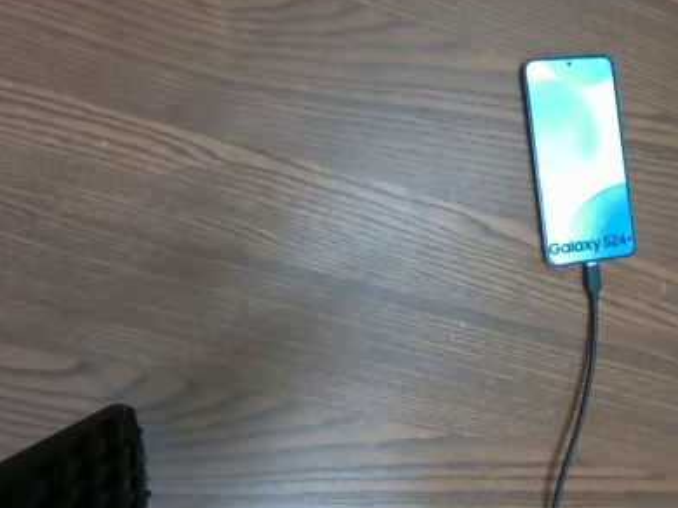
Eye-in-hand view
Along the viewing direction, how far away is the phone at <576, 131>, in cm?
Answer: 43.0
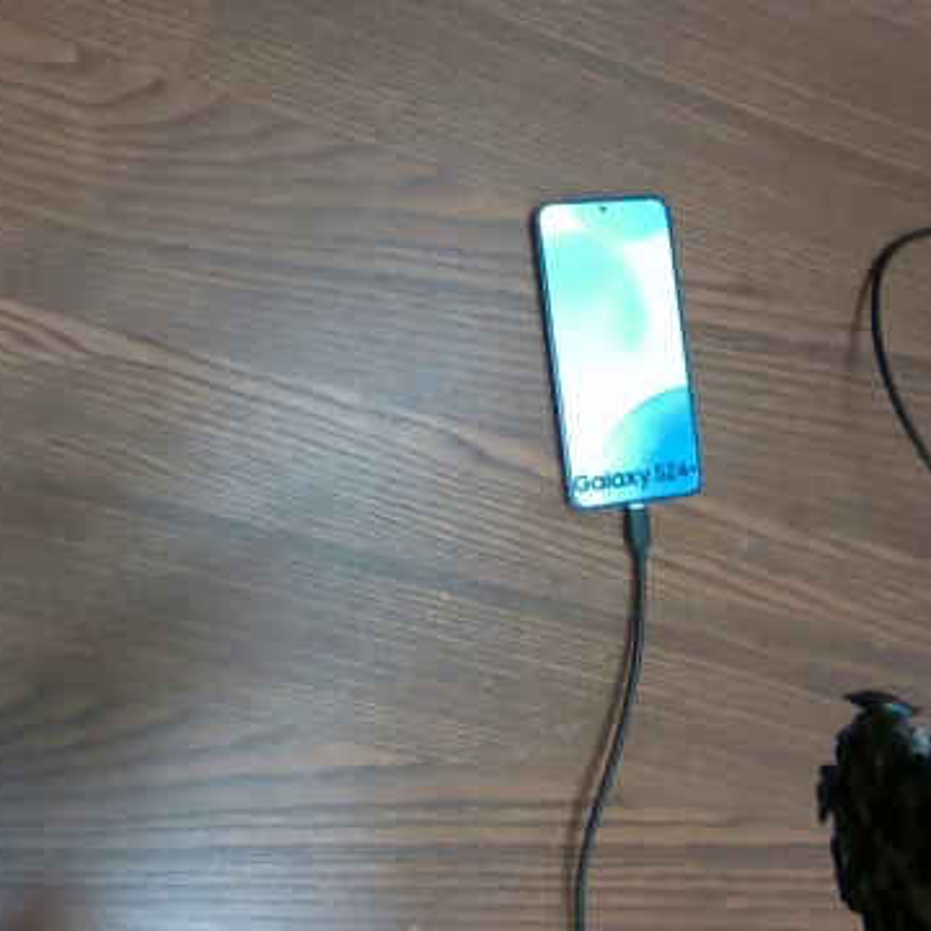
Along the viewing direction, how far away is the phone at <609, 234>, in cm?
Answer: 43.0
